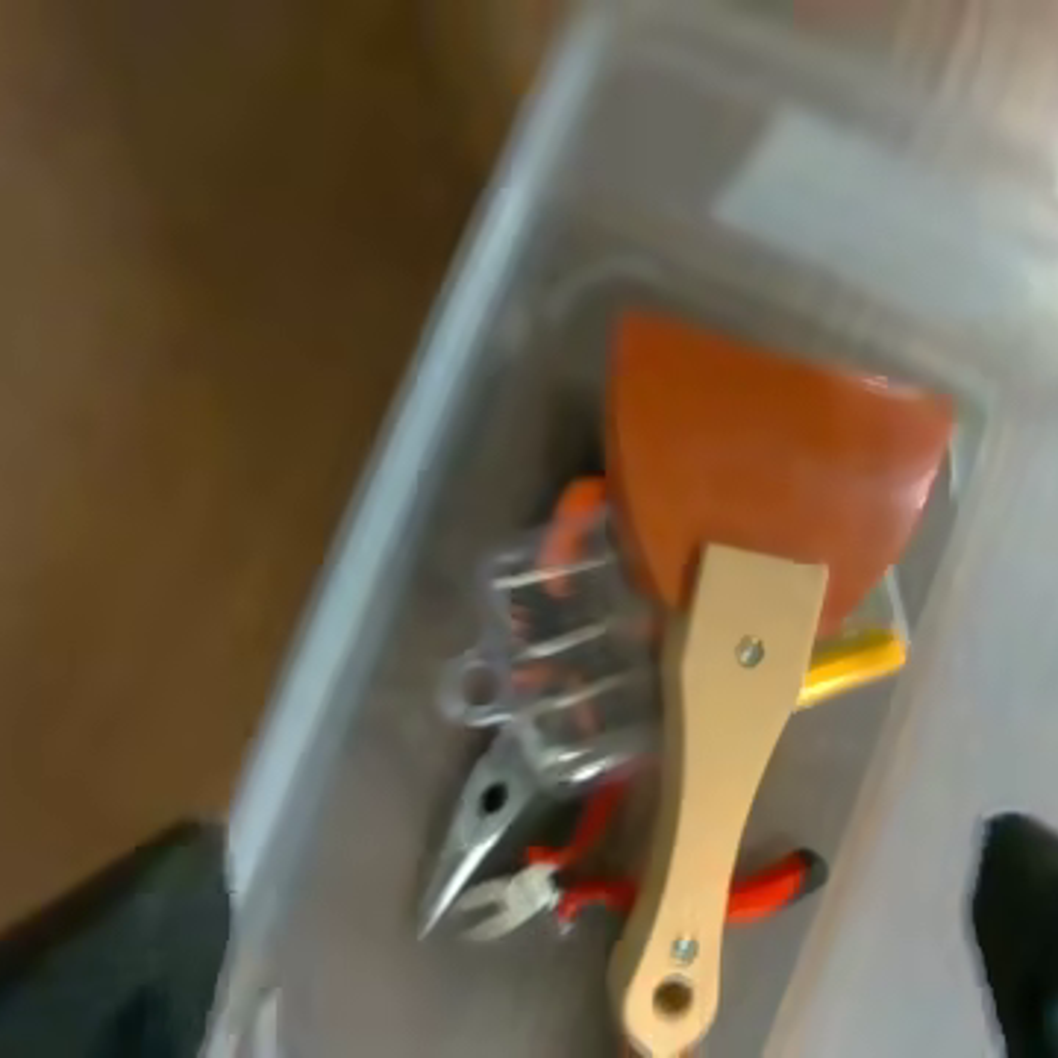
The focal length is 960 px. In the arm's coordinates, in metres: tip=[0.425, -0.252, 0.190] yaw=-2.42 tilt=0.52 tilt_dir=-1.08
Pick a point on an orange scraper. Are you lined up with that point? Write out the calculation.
Orange scraper: at (771, 454)
Spot straight below the gripper: (520, 677)
Error right in the picture ≈ 0.061 m
Error up in the picture ≈ 0.061 m
Picture right, in the arm's axes = (cos(yaw), sin(yaw)) = (cos(-2.42), sin(-2.42)) = (-0.751, -0.661)
Picture up, in the arm's axes = (-sin(yaw), cos(yaw)) = (0.661, -0.751)
Move = error right × picture right + error up × picture up = 0.061 × (-0.751, -0.661) + 0.061 × (0.661, -0.751) = (-0.005, -0.086) m
Target = tip + move = (0.425, -0.252) + (-0.005, -0.086) = (0.420, -0.338) m
Distance to move = √((-0.005)² + (-0.086)²) = 0.086 m
Lined up (within 0.02 m)? 0.086 ≥ 0.02, so no
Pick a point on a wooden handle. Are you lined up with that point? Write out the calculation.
Wooden handle: at (739, 645)
Spot straight below the gripper: (520, 677)
Error right in the picture ≈ 0.052 m
Error up in the picture ≈ 0.013 m
Picture right, in the arm's axes = (cos(yaw), sin(yaw)) = (cos(-2.42), sin(-2.42)) = (-0.751, -0.661)
Picture up, in the arm's axes = (-sin(yaw), cos(yaw)) = (0.661, -0.751)
Move = error right × picture right + error up × picture up = 0.052 × (-0.751, -0.661) + 0.013 × (0.661, -0.751) = (-0.030, -0.044) m
Target = tip + move = (0.425, -0.252) + (-0.030, -0.044) = (0.395, -0.296) m
Distance to move = √((-0.030)² + (-0.044)²) = 0.053 m
Lined up (within 0.02 m)? 0.053 ≥ 0.02, so no
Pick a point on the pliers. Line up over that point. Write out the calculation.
Pliers: at (518, 897)
Spot straight below the gripper: (520, 677)
Error right in the picture ≈ 0.001 m
Error up in the picture ≈ -0.064 m
Picture right, in the arm's axes = (cos(yaw), sin(yaw)) = (cos(-2.42), sin(-2.42)) = (-0.751, -0.661)
Picture up, in the arm's axes = (-sin(yaw), cos(yaw)) = (0.661, -0.751)
Move = error right × picture right + error up × picture up = 0.001 × (-0.751, -0.661) + (-0.064) × (0.661, -0.751) = (-0.043, 0.047) m
Target = tip + move = (0.425, -0.252) + (-0.043, 0.047) = (0.382, -0.205) m
Distance to move = √((-0.043)² + 0.047²) = 0.064 m
Already lined up (within 0.02 m)? 0.064 ≥ 0.02, so no
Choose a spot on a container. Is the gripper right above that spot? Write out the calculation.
Container: at (739, 189)
Spot straight below the gripper: (520, 677)
Error right in the picture ≈ 0.051 m
Error up in the picture ≈ 0.128 m
Picture right, in the arm's axes = (cos(yaw), sin(yaw)) = (cos(-2.42), sin(-2.42)) = (-0.751, -0.661)
Picture up, in the arm's axes = (-sin(yaw), cos(yaw)) = (0.661, -0.751)
Move = error right × picture right + error up × picture up = 0.051 × (-0.751, -0.661) + 0.128 × (0.661, -0.751) = (0.046, -0.130) m
Target = tip + move = (0.425, -0.252) + (0.046, -0.130) = (0.471, -0.382) m
Distance to move = √(0.046² + (-0.130)²) = 0.138 m
Lined up (within 0.02 m)? 0.138 ≥ 0.02, so no
